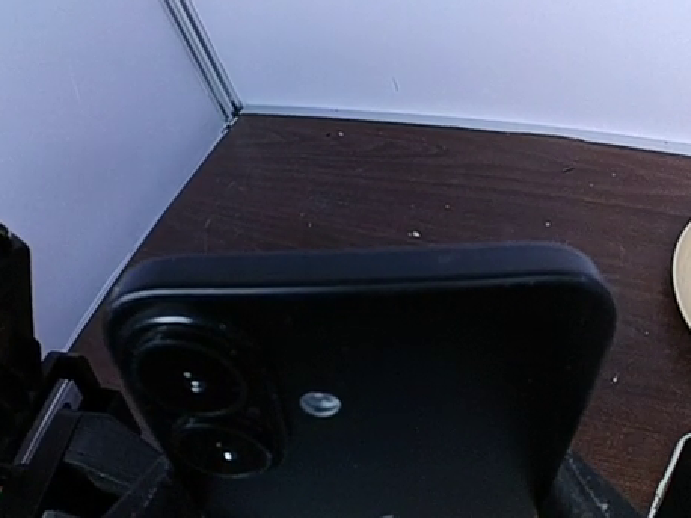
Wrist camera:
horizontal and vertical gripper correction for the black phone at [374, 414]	left 0.0 inches and up 1.2 inches
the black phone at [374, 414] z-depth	2.8 inches
